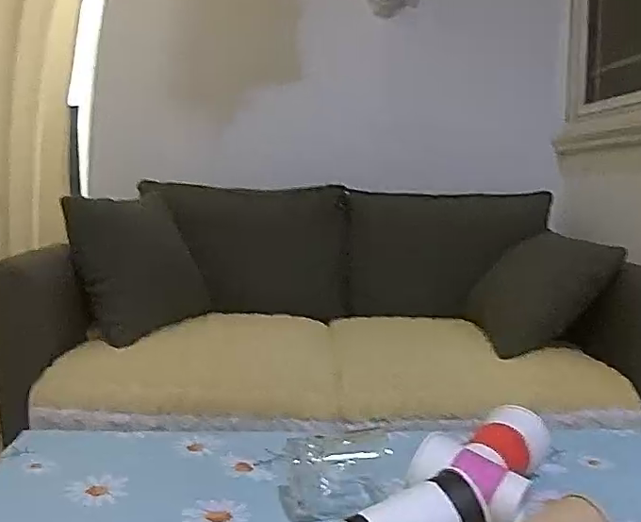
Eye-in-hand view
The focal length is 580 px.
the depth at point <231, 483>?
~0.52 m
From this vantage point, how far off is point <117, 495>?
~0.49 m
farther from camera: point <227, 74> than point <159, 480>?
Yes
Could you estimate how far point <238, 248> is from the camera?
~1.41 m
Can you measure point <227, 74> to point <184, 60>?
~0.14 m
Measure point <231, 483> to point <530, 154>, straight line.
~1.39 m
